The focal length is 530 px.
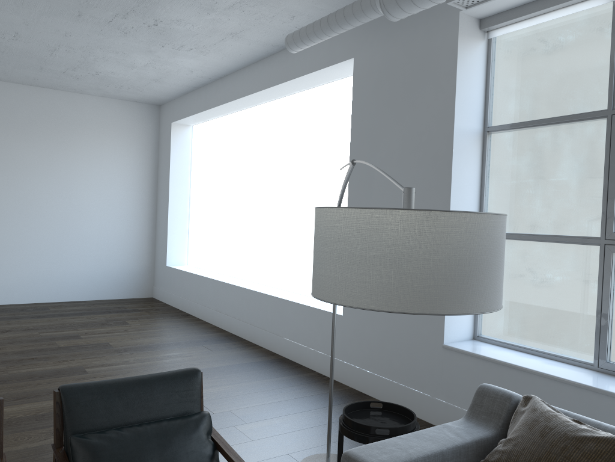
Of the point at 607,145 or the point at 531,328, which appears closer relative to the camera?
the point at 607,145

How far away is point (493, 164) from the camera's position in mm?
14666

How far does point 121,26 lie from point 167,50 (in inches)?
29.6

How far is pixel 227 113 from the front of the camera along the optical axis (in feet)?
24.6

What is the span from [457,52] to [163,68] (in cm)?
410

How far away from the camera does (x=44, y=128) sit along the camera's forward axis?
315 inches

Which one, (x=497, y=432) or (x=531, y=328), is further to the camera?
(x=531, y=328)

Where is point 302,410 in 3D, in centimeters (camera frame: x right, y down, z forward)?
(-3, 135, 400)

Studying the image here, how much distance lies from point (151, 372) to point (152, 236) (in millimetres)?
4498

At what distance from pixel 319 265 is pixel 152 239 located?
8.25m

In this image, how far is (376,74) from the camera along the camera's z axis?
4442 mm

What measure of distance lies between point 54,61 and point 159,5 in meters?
2.63

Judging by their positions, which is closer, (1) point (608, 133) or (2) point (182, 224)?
(1) point (608, 133)

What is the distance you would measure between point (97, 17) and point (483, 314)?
1189 centimetres

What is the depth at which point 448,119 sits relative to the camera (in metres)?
3.79

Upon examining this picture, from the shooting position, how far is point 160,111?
8950 millimetres

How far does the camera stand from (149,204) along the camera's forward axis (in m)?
8.92

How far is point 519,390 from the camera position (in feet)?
10.8

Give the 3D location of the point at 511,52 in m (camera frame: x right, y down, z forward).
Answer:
(5.57, -4.88, 14.54)

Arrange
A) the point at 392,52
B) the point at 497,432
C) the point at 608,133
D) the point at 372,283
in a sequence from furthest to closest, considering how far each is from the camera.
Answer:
the point at 392,52
the point at 608,133
the point at 497,432
the point at 372,283

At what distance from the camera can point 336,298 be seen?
1.10 metres

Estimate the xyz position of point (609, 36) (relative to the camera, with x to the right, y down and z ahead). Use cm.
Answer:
(851, -546, 1502)

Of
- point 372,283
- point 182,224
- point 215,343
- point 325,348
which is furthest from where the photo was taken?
point 182,224
